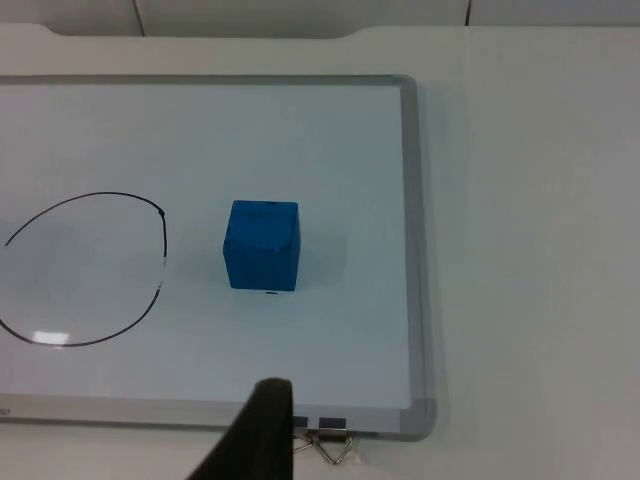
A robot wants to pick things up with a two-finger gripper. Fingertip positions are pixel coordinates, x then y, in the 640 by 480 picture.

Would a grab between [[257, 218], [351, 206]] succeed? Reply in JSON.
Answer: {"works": false, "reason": "finger_hits_object"}

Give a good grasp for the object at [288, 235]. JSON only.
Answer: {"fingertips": [[219, 246], [311, 252]]}

